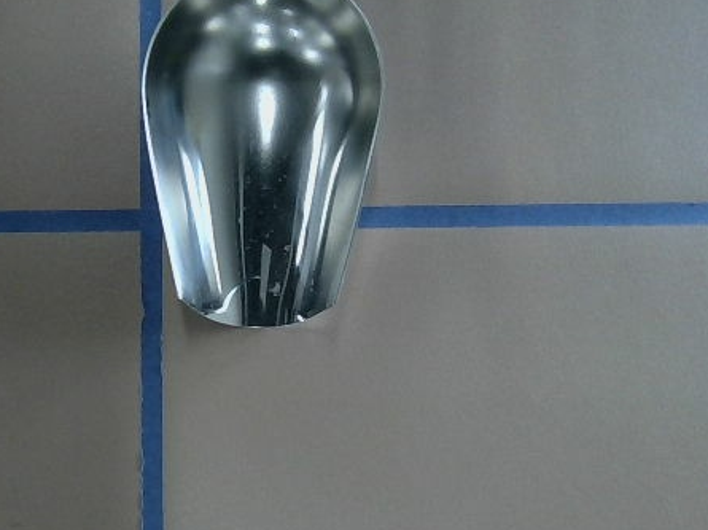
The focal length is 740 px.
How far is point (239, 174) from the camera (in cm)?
30.6
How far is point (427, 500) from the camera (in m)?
0.335
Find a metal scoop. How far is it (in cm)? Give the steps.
Position in the image: (261, 148)
Opposite edges: (143, 127), (376, 127)
Size in the image = 376 - 143 = 233 px
Actual size ≈ 9.5 cm
Distance = focal length × actual size / size in the image = 740 × 9.5 / 233 = 30.2 cm
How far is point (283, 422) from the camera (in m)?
0.335
